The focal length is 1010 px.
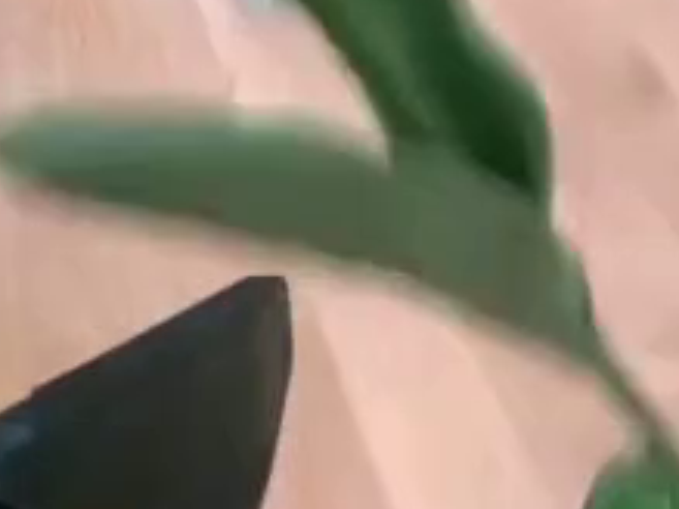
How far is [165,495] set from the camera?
80 mm

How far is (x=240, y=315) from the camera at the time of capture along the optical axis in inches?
3.77

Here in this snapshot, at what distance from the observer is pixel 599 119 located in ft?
1.417

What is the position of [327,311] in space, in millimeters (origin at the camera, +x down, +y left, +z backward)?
(20, 3, -379)

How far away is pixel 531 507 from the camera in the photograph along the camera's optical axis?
32.1 cm

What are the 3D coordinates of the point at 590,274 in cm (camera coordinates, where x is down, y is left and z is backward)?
(0.8, -9.6, -37.6)

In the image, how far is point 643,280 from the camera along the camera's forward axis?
37.2 centimetres

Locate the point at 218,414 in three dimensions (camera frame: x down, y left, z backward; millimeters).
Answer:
(13, 10, -88)

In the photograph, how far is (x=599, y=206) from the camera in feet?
1.304

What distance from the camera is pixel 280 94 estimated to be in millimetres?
461

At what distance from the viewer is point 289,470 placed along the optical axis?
0.339 metres

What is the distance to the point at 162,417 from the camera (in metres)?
0.078

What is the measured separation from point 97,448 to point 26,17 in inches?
18.87
